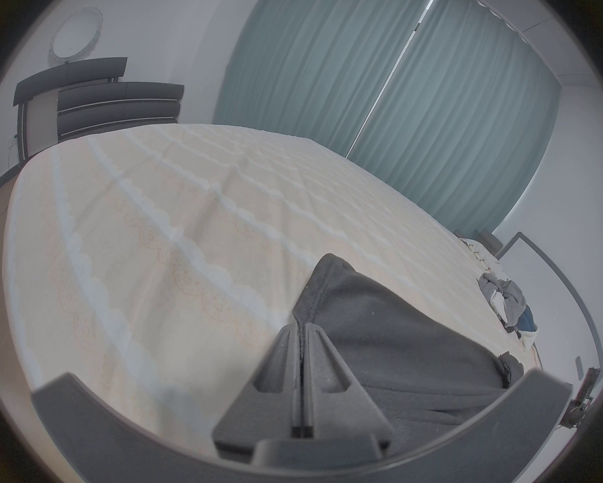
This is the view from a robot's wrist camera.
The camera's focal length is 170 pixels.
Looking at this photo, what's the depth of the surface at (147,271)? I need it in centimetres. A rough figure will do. About 9 centimetres from the camera.
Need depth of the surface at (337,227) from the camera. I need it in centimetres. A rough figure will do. Around 25 centimetres.
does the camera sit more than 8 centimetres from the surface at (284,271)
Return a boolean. true
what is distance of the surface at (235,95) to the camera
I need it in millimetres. Looks like 1394 millimetres.
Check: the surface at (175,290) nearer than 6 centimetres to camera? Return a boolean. false
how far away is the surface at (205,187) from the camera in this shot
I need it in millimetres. Approximately 182 millimetres.
